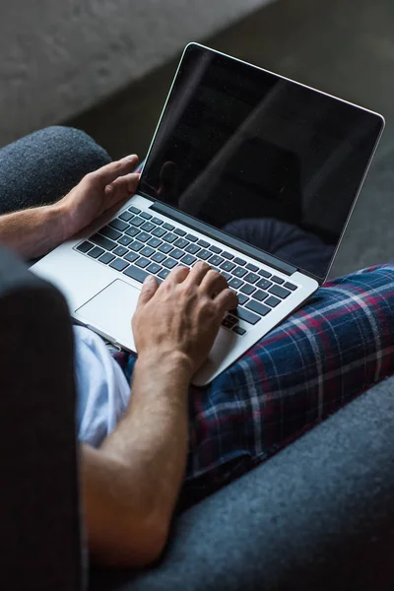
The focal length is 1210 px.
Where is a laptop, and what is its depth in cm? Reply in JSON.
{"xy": [227, 203], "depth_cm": 163.0}
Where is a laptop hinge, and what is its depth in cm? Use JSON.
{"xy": [224, 236], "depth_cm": 163.1}
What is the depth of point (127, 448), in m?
1.285
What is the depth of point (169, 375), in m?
1.394
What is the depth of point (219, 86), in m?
1.605
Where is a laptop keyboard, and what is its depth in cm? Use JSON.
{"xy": [183, 247], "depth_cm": 162.1}
